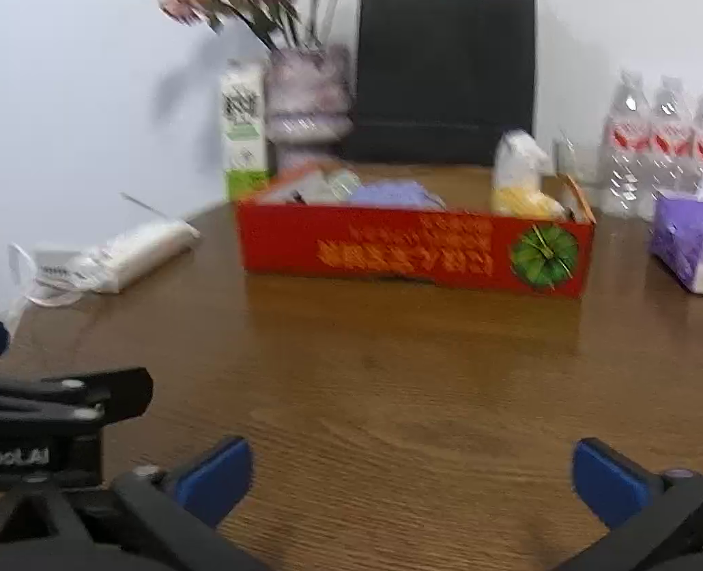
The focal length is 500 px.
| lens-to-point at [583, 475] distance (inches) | 4.5 |
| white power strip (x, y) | [140, 253] |
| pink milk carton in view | NO |
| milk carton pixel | [243, 130] |
